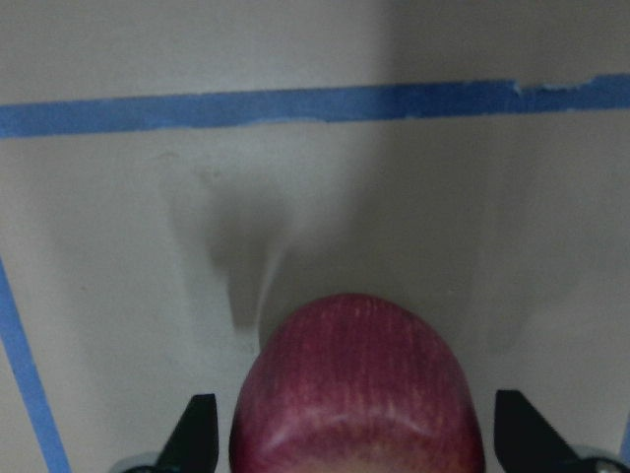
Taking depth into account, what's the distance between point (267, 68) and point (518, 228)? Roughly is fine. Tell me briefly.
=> It's about 95 mm.
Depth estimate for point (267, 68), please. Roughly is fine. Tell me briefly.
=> About 135 mm from the camera.
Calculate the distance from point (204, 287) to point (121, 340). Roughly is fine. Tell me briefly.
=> Somewhere around 40 mm.
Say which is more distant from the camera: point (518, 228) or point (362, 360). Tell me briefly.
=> Point (518, 228), it's more distant.
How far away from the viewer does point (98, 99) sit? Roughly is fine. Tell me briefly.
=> 139 mm or so.
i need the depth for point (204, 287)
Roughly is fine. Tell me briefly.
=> Its depth is about 161 mm.
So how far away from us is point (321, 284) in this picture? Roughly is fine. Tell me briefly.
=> Maybe 160 mm.
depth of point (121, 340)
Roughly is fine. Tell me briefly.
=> Estimated at 170 mm.
